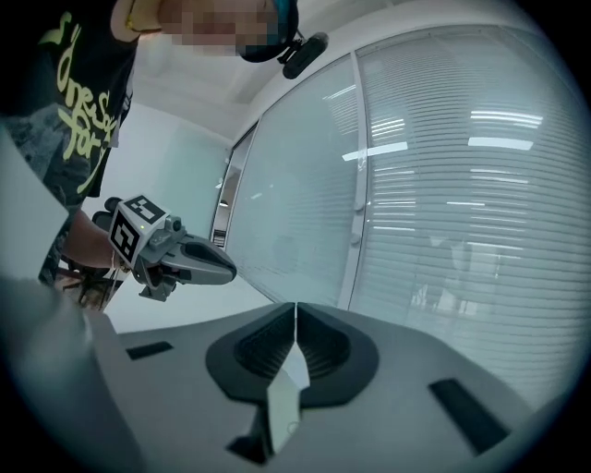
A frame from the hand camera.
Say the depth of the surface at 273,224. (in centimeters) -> 65.9 centimeters
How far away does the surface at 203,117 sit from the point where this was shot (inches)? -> 59.0 inches
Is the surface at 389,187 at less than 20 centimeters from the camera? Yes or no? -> No
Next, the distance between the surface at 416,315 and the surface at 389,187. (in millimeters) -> 339 millimeters
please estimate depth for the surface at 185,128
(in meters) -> 1.413 meters
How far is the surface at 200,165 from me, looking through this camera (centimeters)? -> 161.2 centimeters
